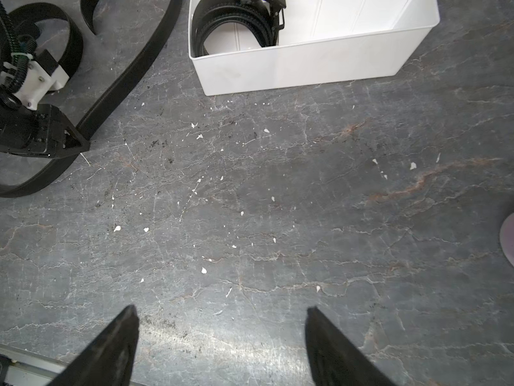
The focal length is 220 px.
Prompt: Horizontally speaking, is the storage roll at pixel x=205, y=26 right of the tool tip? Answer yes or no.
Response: no

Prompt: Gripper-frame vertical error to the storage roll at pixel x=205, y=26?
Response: Shift 14.7 cm up.

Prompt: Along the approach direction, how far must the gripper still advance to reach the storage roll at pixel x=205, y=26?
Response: Around 30.2 cm forward.

